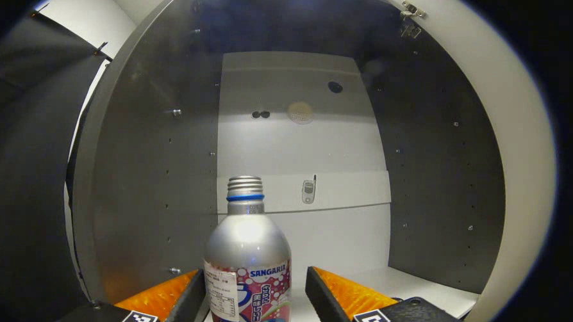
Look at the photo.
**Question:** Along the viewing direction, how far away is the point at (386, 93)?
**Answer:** Roughly 36.2 centimeters

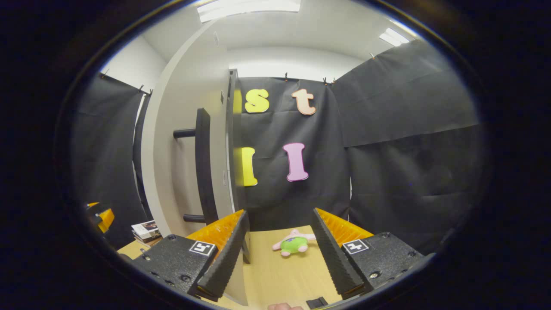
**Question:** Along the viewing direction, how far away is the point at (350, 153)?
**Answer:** Roughly 92.5 centimeters

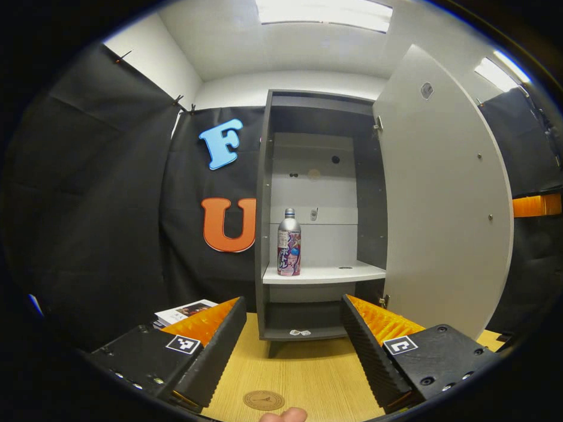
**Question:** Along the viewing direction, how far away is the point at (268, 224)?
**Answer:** Roughly 57.5 centimeters

